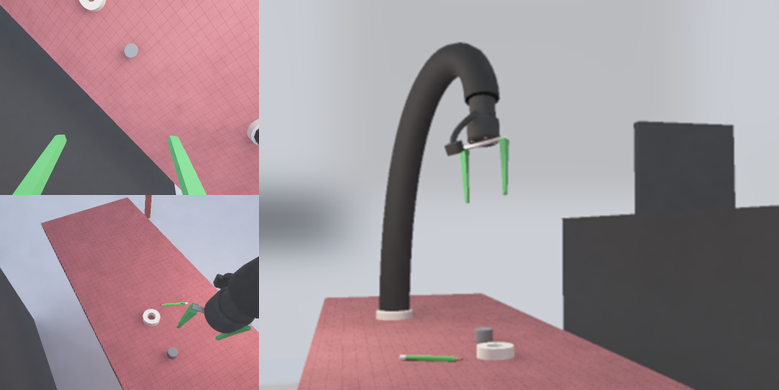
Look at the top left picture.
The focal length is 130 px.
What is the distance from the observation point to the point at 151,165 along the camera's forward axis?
3.323 feet

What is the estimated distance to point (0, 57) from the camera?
606 millimetres

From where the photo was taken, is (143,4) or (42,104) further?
(42,104)

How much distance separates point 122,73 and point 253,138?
41.3cm

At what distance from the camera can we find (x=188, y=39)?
32.1 centimetres

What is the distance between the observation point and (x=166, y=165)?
0.48 metres

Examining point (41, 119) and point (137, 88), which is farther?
point (41, 119)

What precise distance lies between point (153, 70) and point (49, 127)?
51.9cm

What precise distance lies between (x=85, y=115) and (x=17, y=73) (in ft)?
1.28

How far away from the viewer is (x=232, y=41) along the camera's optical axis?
308 millimetres

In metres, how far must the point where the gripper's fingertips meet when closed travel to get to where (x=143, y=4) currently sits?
0.33

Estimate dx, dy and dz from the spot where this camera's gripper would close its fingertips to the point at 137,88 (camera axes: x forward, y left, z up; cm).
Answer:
(28.0, -3.4, 6.0)

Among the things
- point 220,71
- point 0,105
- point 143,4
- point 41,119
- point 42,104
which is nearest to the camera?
point 143,4

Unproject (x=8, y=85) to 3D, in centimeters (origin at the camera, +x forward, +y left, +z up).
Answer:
(55.5, 51.2, 4.8)

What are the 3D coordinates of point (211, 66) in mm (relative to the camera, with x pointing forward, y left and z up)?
(336, -210, 79)

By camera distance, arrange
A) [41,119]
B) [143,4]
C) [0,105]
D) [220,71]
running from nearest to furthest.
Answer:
1. [143,4]
2. [220,71]
3. [0,105]
4. [41,119]

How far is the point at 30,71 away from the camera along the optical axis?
68.3 cm

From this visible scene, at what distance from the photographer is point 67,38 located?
1.210 ft

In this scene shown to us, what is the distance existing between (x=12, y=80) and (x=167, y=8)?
68.1cm

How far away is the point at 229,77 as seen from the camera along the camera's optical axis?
1.106 feet

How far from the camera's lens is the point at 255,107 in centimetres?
35.4

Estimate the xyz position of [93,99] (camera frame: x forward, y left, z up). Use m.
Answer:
(0.428, 0.117, -0.006)

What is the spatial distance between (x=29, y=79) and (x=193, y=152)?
0.79 m

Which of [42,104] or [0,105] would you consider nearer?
[0,105]

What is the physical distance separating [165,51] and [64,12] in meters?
0.28

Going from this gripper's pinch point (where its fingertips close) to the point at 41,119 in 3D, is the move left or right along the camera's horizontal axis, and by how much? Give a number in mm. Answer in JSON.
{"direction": "left", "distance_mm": 378}
